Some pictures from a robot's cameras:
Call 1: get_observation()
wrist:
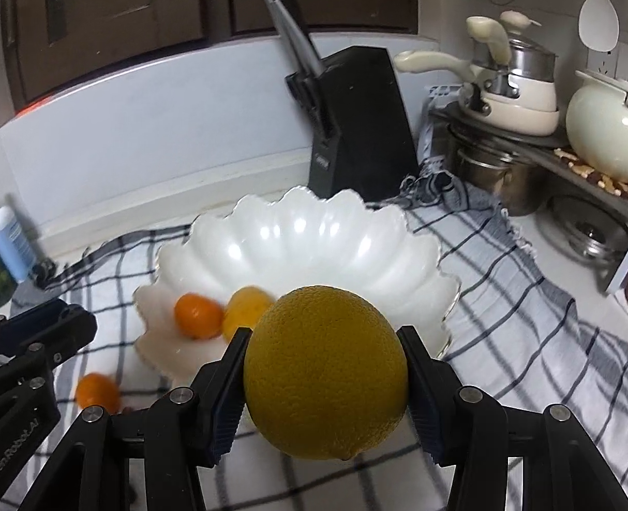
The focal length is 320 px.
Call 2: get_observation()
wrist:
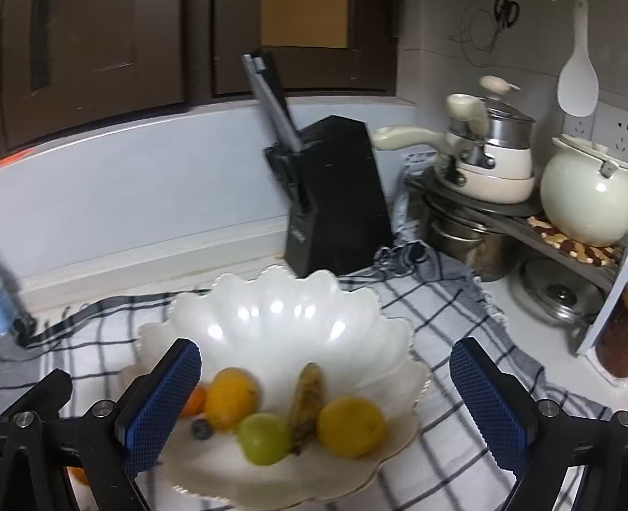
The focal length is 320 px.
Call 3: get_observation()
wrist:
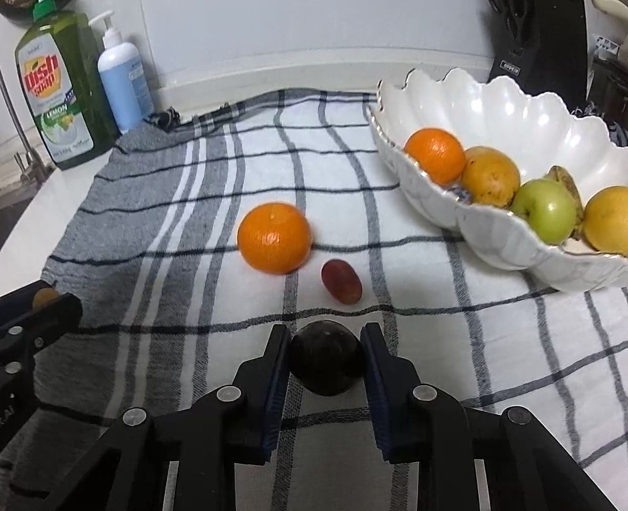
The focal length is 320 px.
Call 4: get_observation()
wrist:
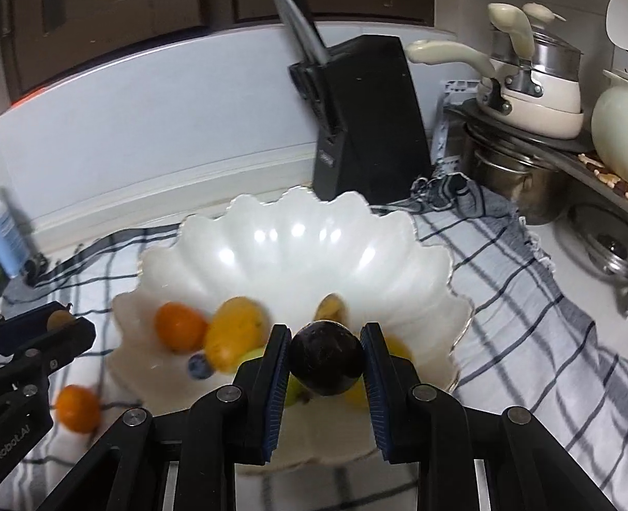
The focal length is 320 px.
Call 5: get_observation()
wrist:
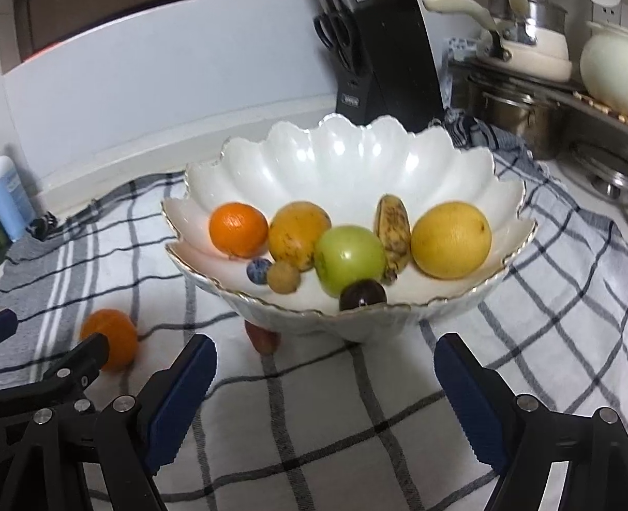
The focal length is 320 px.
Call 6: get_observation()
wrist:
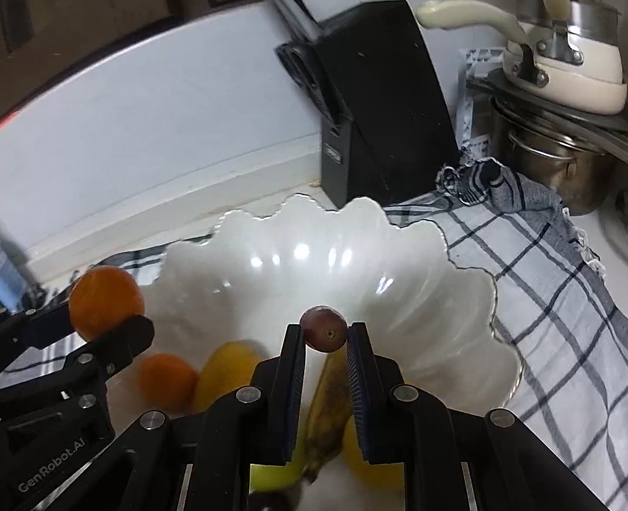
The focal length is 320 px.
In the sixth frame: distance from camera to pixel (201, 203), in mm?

It's roughly 407 millimeters from the lens.

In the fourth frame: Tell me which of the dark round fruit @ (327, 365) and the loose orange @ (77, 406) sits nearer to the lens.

That's the dark round fruit.

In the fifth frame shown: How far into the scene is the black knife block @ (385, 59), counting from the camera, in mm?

Maybe 350 millimeters.

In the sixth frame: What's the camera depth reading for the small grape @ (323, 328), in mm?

About 115 millimeters from the camera.

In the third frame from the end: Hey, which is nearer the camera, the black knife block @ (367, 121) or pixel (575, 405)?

Looks like pixel (575, 405).

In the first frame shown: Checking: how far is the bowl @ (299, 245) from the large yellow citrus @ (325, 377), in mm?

It's about 302 millimeters.

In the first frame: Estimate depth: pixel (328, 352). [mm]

It's 83 millimeters away.

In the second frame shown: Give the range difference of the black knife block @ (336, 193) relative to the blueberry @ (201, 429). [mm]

The black knife block @ (336, 193) sits 160 millimeters further back.

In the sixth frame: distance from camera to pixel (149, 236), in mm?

Maybe 408 millimeters.

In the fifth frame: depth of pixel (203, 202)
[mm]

Around 266 millimeters.

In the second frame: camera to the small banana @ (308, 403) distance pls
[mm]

About 273 millimeters.

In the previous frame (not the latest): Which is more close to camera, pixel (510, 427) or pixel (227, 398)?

Pixel (510, 427), I think.

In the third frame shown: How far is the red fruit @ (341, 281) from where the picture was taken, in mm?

Its depth is about 180 millimeters.

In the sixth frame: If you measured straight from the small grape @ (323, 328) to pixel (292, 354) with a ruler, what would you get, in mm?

It comes to 23 millimeters.

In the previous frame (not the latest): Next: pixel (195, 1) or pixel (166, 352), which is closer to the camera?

That would be pixel (166, 352).

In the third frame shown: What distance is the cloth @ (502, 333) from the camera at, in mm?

Around 160 millimeters.

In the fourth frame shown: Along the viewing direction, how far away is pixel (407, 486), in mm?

Around 174 millimeters.

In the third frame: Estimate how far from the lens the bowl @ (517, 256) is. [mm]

It's about 142 millimeters away.

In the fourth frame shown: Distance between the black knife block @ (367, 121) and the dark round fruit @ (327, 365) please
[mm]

Best guess: 325 millimeters.

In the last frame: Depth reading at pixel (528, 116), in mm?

About 281 millimeters.

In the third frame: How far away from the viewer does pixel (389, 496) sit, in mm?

Approximately 111 millimeters.

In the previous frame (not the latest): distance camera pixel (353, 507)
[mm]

The camera is 123 millimeters from pixel (353, 507).

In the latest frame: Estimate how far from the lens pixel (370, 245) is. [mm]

Approximately 261 millimeters.

